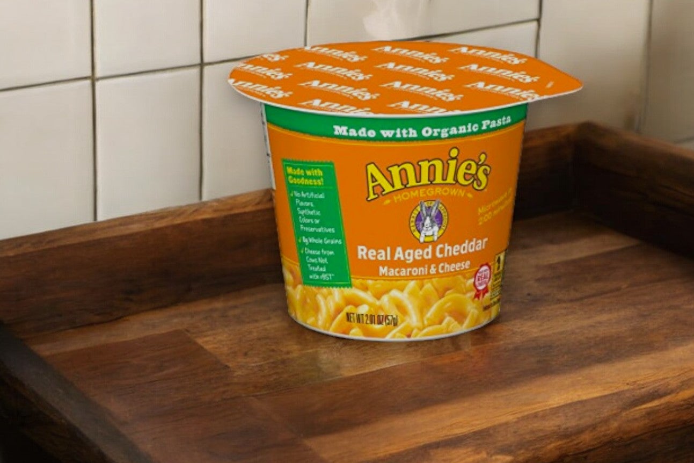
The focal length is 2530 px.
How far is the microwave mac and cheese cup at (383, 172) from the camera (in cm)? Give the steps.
Edge pixels: (230, 84), (580, 84)
Physical size ≈ 11.5 cm
Size in pixels = 580 - 230 = 350 px
Distance = focal length * physical size / size in pixels = 2530 * 11.5 / 350 = 83.1 cm
